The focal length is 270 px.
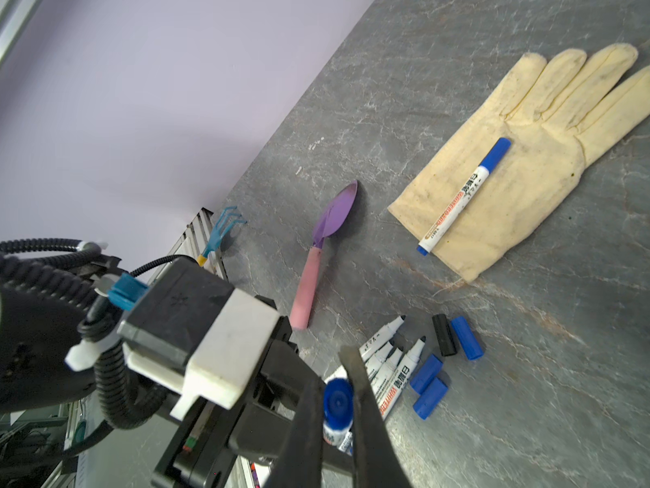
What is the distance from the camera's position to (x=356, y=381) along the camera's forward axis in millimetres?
86

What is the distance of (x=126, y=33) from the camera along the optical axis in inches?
18.29

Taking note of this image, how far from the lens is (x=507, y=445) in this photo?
0.209m

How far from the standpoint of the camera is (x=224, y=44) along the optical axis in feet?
1.721

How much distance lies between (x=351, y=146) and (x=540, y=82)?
0.803 ft

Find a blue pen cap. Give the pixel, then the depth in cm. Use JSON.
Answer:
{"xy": [338, 404], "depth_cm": 8.0}

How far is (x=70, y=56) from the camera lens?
455 millimetres

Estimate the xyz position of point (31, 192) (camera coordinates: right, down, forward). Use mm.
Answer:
(-557, -93, 539)

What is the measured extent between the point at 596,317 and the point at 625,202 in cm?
9.3

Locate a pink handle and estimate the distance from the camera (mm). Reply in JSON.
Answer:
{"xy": [307, 289], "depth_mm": 356}

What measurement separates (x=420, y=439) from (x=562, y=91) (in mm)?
340

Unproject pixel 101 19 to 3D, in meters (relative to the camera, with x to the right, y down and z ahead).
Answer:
(-0.360, -0.340, 0.445)

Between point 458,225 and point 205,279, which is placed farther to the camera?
point 458,225

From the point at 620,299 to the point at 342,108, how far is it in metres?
0.438

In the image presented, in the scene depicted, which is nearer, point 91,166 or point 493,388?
point 493,388

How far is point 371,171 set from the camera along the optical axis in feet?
1.276

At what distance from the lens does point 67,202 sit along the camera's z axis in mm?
572

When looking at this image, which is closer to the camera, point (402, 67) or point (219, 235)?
point (402, 67)

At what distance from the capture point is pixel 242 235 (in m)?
0.538

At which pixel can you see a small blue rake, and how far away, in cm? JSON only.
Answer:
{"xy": [220, 232], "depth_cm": 56.5}
